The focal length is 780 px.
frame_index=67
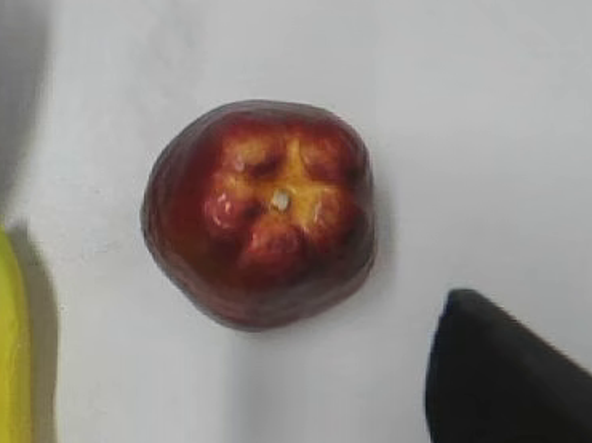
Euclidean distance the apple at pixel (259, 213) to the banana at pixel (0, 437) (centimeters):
10.8
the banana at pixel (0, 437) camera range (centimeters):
22.7
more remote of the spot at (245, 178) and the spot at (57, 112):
spot at (57, 112)
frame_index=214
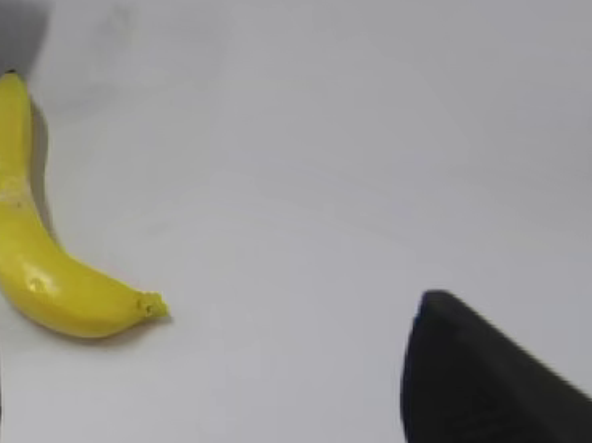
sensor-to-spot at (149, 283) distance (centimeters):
39.0
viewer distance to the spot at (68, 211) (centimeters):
41.3
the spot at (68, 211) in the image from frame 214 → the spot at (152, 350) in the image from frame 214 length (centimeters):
9.7
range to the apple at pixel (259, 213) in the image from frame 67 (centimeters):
19.1
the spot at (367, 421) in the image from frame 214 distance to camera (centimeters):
35.8
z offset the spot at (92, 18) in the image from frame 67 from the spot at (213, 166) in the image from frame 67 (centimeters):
6.2
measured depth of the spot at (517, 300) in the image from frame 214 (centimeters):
40.2
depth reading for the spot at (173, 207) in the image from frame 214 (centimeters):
41.9
